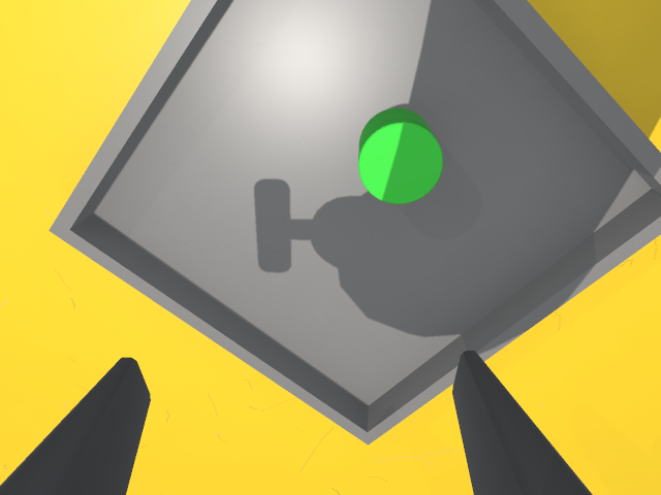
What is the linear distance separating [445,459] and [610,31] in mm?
228

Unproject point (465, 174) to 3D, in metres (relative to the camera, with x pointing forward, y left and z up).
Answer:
(0.185, -0.055, 0.030)

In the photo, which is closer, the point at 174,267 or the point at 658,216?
the point at 658,216

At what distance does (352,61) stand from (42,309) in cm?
19.8

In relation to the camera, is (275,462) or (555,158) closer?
(555,158)

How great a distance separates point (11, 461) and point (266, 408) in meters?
0.18

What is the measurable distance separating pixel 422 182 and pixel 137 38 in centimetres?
12.1

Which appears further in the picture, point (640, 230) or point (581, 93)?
point (640, 230)

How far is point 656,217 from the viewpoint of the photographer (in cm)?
17.2

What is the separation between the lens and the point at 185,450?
277 mm

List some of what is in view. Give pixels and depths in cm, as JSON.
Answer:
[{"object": "cylinder", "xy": [399, 157], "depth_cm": 15.6}, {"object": "tray", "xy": [297, 225], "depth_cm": 20.0}]

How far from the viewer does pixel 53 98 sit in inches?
7.30

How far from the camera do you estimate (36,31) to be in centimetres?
17.4

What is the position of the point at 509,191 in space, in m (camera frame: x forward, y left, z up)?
(0.187, -0.074, 0.023)

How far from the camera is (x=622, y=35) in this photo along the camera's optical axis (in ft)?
0.53

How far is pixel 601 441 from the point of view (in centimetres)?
25.1

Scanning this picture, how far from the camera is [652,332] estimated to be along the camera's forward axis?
0.22 meters

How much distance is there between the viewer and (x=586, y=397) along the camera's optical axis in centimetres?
23.8
